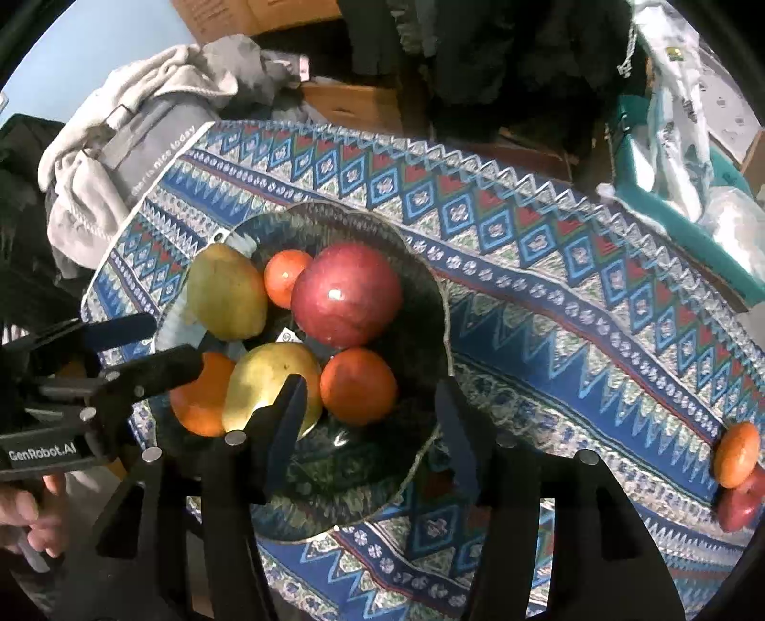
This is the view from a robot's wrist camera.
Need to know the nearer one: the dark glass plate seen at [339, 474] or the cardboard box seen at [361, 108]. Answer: the dark glass plate
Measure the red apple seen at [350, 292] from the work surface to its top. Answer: 5.1 cm
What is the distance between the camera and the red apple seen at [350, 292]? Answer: 16.2 cm
